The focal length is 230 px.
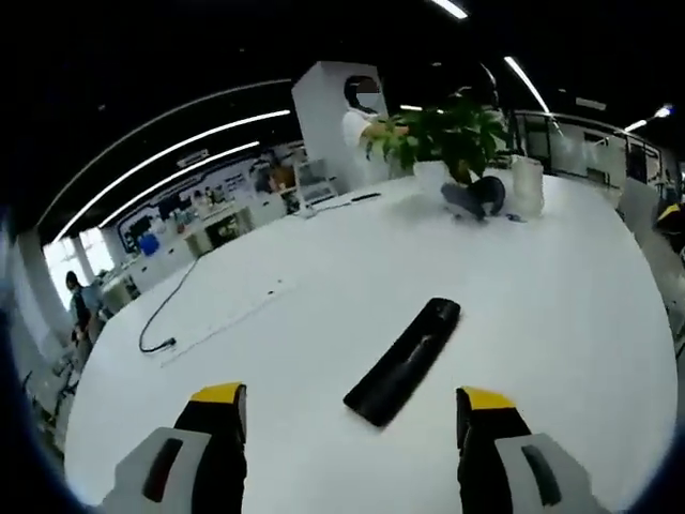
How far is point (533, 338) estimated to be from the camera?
6.61 inches

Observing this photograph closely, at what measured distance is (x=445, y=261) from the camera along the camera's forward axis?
12.88 inches

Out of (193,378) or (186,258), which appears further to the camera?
(186,258)

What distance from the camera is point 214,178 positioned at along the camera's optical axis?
10.530ft

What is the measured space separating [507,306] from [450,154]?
16.07 inches

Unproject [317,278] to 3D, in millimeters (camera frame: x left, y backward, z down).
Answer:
(61, -368, 6)

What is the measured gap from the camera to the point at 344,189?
2.715 metres

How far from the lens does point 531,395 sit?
123 mm

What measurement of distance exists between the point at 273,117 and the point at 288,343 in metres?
4.551

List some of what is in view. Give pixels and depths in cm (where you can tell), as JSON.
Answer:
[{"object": "cable", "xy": [166, 344]}, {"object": "remote", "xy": [402, 362], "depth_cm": 18.3}]

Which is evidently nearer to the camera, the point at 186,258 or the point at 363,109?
the point at 363,109

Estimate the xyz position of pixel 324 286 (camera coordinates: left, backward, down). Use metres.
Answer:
(0.046, -0.344, 0.017)

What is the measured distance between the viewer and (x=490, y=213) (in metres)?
0.451

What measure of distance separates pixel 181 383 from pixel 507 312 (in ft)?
1.352

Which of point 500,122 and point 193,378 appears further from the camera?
point 500,122

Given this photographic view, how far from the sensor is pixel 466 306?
0.236 metres

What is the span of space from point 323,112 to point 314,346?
3011 mm

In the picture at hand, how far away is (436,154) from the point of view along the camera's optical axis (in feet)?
1.542
